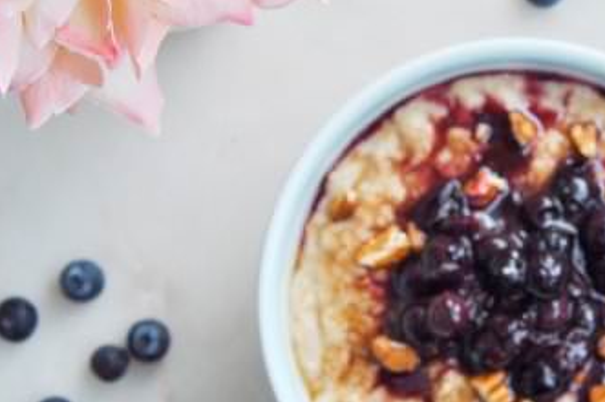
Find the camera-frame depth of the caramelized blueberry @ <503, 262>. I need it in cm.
68.1
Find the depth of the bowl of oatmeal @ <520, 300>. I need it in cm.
68.5
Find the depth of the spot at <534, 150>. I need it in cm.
70.0
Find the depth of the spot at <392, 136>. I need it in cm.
70.4
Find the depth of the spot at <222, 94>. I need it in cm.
75.3
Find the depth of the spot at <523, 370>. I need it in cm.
68.8
